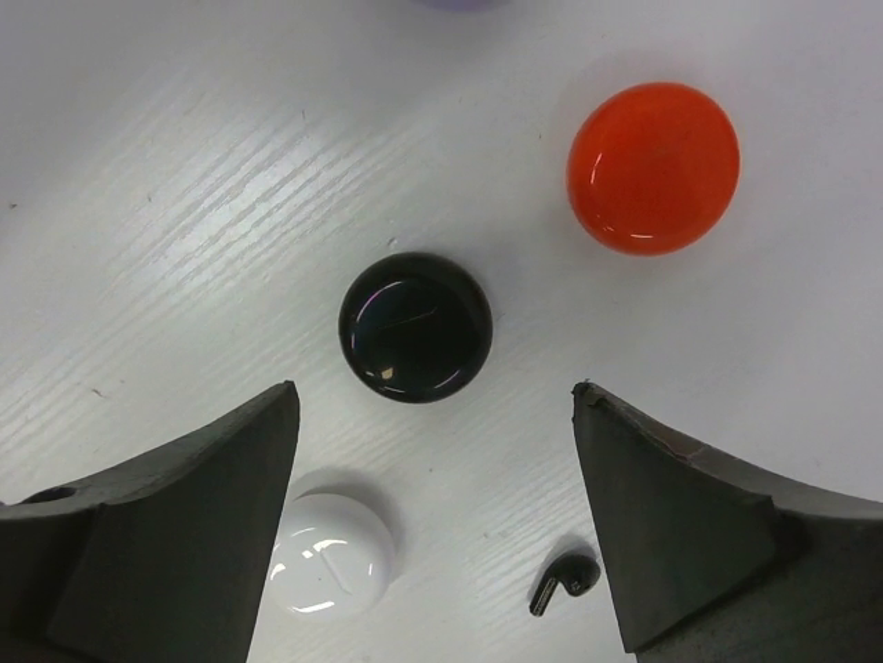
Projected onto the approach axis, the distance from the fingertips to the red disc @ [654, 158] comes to 5.1 centimeters.
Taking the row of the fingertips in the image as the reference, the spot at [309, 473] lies below it.
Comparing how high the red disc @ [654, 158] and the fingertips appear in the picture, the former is higher.
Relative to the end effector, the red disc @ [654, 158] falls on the right.
